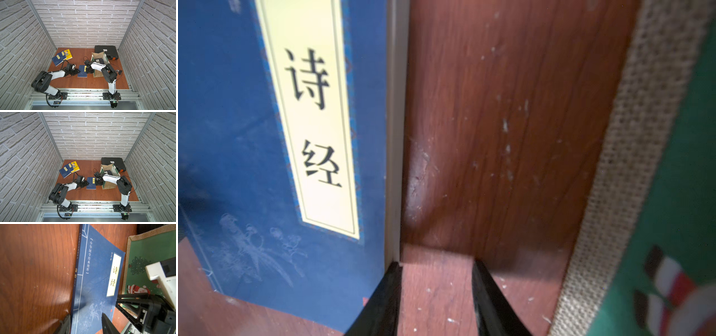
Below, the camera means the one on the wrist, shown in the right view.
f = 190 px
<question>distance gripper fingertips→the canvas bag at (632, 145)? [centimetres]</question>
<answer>9.1</answer>
